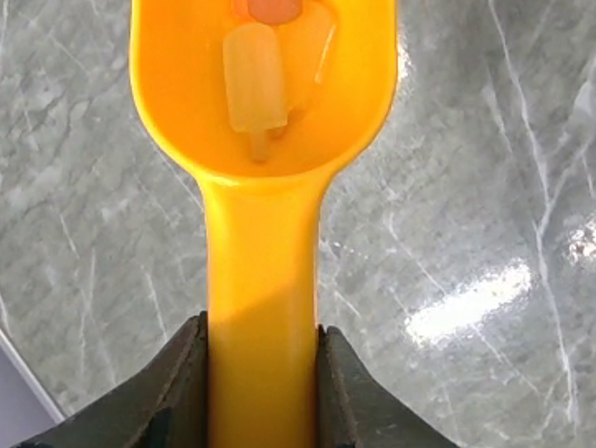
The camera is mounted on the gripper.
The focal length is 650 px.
The z-distance from the camera to the spot at (355, 60) is 14.3 cm.
The spot at (593, 440) appears at a camera distance of 33.8 cm.
Out of the spot at (575, 53) and the spot at (365, 4), the one further from the camera is the spot at (575, 53).
The distance from the camera to the spot at (501, 258) is 33.1 cm.
Relative to the camera, the spot at (510, 81) sits at a depth of 30.9 cm.
Relative to the camera, the spot at (451, 7) sits at a depth of 30.9 cm.
